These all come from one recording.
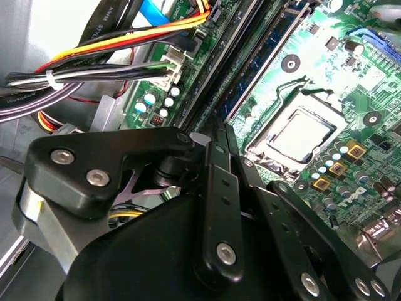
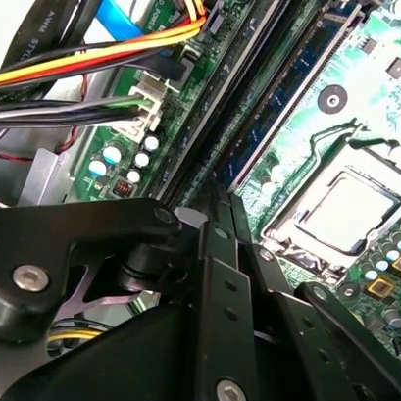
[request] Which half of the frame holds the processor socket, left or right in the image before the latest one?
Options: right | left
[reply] right
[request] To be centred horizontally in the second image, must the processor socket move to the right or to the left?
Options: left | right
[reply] left
